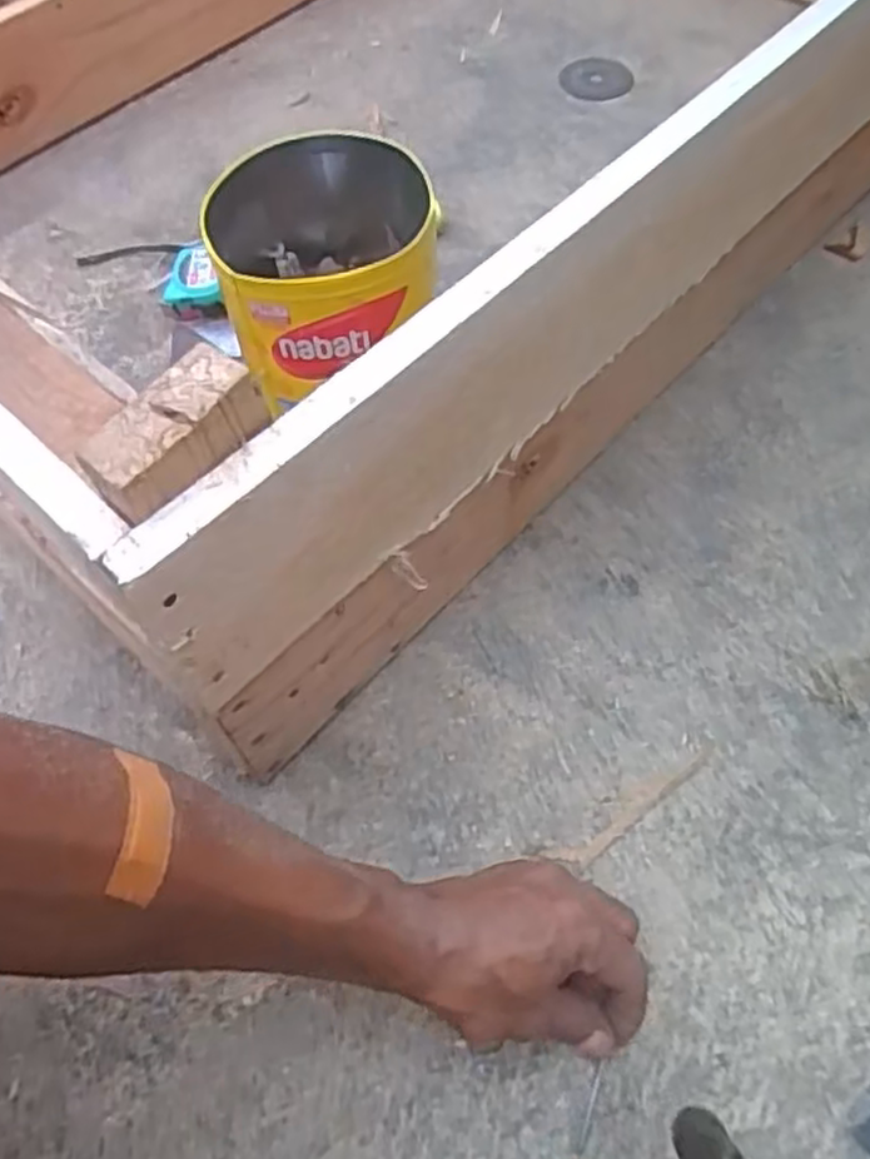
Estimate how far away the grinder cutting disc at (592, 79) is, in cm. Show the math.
Opposite edges: (558, 79), (634, 79)
Actual size ≈ 7.9 cm
Apparent size = 634 - 558 = 76 px
Focal length ≈ 900 px
Distance = focal length · actual size / apparent size = 900 · 7.9 / 76 = 93.6 cm
